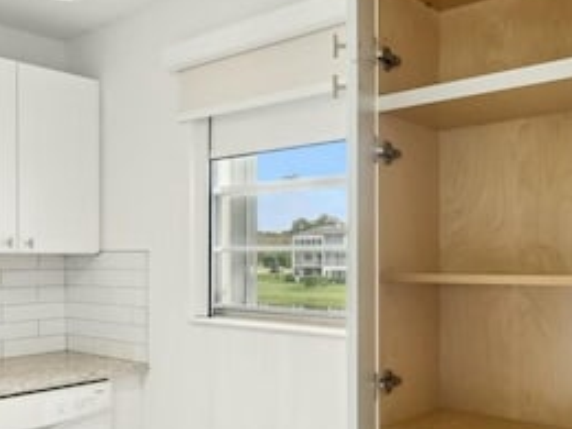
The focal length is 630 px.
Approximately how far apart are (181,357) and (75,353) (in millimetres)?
856

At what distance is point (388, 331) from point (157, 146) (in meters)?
1.78

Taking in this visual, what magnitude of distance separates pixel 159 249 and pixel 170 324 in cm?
34

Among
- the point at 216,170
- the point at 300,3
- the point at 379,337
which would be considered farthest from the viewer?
the point at 216,170

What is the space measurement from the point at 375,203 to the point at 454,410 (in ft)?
1.96

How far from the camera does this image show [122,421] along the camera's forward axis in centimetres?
288

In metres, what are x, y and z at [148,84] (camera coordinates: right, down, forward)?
(-0.61, -0.58, 3.01)

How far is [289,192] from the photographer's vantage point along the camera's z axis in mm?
2511

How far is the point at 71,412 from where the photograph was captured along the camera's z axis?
266 cm

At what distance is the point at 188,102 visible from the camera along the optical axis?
8.99 feet

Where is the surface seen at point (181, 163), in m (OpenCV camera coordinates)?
(-0.44, -0.21, 2.80)

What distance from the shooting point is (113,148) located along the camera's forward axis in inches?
126

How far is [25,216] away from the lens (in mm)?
2977

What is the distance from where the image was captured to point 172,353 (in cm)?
280

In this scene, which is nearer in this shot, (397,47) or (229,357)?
(397,47)

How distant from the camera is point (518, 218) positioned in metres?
1.50

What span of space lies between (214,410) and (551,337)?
156 centimetres

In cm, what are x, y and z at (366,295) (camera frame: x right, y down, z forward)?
(19, 19, 140)

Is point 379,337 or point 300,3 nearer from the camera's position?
point 379,337

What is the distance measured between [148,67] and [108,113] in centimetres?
38

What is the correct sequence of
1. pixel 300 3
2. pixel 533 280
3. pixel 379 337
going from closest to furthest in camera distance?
pixel 533 280 < pixel 379 337 < pixel 300 3

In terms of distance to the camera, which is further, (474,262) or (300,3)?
(300,3)

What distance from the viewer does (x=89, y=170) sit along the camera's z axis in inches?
126
